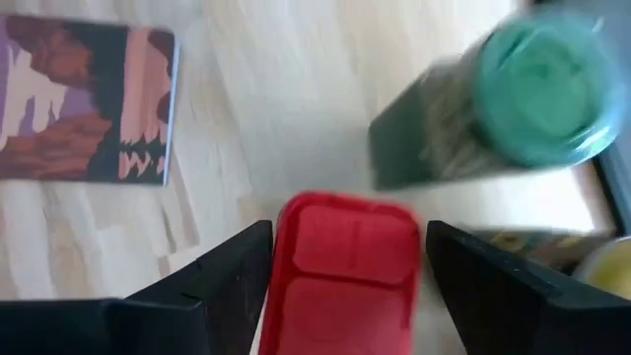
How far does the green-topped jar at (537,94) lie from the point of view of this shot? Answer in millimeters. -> Maybe 80 millimetres.
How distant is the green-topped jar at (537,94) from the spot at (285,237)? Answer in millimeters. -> roughly 76 millimetres
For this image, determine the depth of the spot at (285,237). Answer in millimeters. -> Roughly 92 millimetres.
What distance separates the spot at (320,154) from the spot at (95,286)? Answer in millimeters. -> Straight line: 260 millimetres.
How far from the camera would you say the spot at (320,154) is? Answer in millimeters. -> The camera is 186 millimetres from the spot at (320,154).
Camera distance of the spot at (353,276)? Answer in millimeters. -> Roughly 90 millimetres from the viewpoint.
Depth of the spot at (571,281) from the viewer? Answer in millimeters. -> The spot at (571,281) sits about 64 millimetres away.
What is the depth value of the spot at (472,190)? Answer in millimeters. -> About 201 millimetres.
